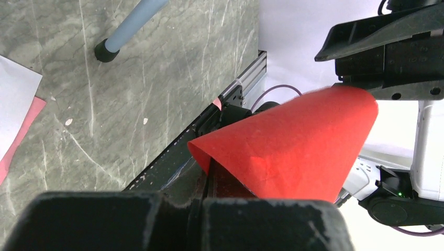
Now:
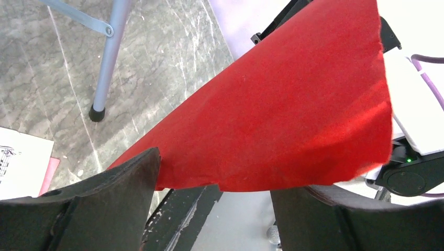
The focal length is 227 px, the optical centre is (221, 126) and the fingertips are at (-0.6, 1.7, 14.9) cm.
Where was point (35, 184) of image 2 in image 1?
[10, 129]
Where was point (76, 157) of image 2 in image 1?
[67, 101]
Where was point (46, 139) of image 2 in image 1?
[32, 70]
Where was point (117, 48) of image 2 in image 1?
out of view
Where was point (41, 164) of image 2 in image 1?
[21, 104]
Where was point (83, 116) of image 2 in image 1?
[87, 49]
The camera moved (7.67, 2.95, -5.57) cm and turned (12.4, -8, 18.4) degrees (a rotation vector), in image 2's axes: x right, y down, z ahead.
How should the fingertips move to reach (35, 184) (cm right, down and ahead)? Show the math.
In image 1: (10, 129)
Lens distortion: small
Corrected for the turn = (10, 129) rotated by (-12.4, 8, -18.4) degrees = (71, 234)
Disparity in y = 234 - 184 = 50 px
Pixels from centre = 234 - 126 = 108 px
Depth = (focal length * move down - pixels from centre * move ahead) / disparity = (227 * 2.95 - 108 * (-5.57)) / 50 = (669.65 - (-601.56)) / 50 = 1271.21 / 50 = 25.4 cm
Right of the camera ~ -21.1 cm
Down from the camera ~ 6.6 cm
From the fingertips = (right, down, depth) - fingertips = (-21.1, 6.6, 25.4) - (-0.6, 1.7, 14.9) = (-20.5, 4.9, 10.5) cm
Would closing now pinch that exact spot? no
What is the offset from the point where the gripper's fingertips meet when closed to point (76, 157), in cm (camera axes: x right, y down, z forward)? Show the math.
In image 1: (67, 101)
Lens distortion: small
Corrected for the turn = (67, 101) rotated by (-12.4, 8, -18.4) degrees = (114, 192)
Disparity in x = 114 - 76 = 38 px
Pixels from centre = 114 - 221 = -107 px
Depth = (focal length * move right - pixels from centre * move ahead) / disparity = (227 * 7.67 - (-107) * (-5.57)) / 38 = (1741.09 - 595.99) / 38 = 1145.1 / 38 = 30.1 cm
Right of the camera ~ -19.6 cm
Down from the camera ~ 4.0 cm
From the fingertips = (right, down, depth) - fingertips = (-19.6, 4.0, 30.1) - (-0.6, 1.7, 14.9) = (-19.0, 2.3, 15.2) cm
Would closing now pinch that exact spot? no
